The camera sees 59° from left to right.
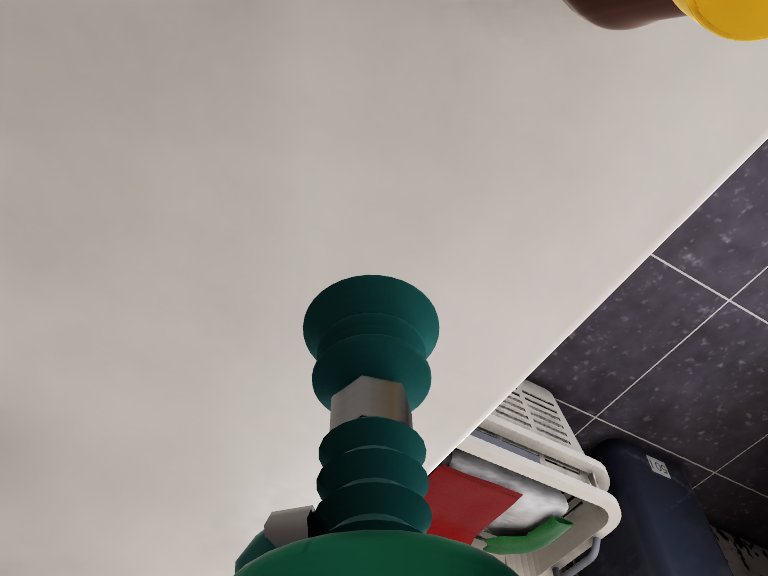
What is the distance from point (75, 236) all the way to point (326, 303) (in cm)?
29.9

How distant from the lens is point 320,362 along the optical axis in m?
0.111

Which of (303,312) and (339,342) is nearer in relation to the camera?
(339,342)

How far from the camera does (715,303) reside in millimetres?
1572

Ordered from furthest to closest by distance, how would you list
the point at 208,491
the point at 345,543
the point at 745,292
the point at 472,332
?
the point at 745,292 > the point at 208,491 > the point at 472,332 > the point at 345,543

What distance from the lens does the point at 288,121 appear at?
333 millimetres

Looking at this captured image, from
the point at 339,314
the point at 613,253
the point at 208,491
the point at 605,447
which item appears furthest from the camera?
the point at 605,447

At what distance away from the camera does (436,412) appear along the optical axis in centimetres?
45.9

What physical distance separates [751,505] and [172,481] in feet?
6.748

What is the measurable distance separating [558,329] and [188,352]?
0.229 m

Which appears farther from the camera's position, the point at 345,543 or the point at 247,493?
the point at 247,493

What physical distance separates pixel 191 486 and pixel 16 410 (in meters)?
0.131

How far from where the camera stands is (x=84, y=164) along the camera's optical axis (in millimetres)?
345

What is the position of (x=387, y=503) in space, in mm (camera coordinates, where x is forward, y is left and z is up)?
(88, 0, -28)

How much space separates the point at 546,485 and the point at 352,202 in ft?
4.112

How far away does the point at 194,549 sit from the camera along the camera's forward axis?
0.549m

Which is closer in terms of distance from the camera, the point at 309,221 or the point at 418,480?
the point at 418,480

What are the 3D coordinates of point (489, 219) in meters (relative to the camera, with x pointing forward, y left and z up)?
(0.369, -0.057, 0.037)

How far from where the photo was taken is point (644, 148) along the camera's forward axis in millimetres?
346

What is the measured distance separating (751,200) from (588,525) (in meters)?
0.780

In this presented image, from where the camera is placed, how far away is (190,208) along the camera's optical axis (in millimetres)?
361

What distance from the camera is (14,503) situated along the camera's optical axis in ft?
1.668

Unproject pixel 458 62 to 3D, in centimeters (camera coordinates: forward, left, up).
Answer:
(31.8, -3.5, 10.5)
